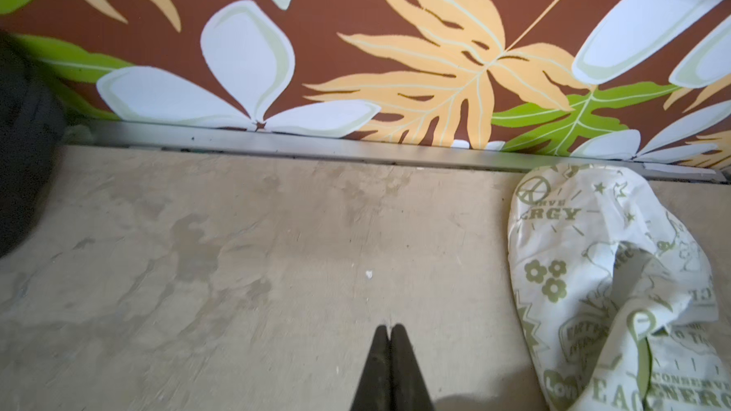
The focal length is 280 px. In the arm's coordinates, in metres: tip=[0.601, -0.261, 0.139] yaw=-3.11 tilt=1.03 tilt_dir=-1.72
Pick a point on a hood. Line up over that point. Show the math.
Hood: at (593, 263)
Going straight down, the gripper lands at: (343, 352)
Gap right in the picture ≈ 0.176 m
Gap up in the picture ≈ 0.053 m
Picture right, in the arm's axes = (cos(yaw), sin(yaw)) = (cos(-3.11), sin(-3.11)) = (-1.000, -0.032)
Picture up, in the arm's axes = (-sin(yaw), cos(yaw)) = (0.032, -1.000)
Move = gap right × picture right + gap up × picture up = 0.176 × (-1.000, -0.032) + 0.053 × (0.032, -1.000) = (-0.174, -0.059) m
Goal = tip + move = (0.601, -0.261) + (-0.174, -0.059) = (0.427, -0.320) m
Distance to move = √((-0.174)² + (-0.059)²) = 0.184 m
Already lined up (within 0.02 m)? 0.184 ≥ 0.02, so no
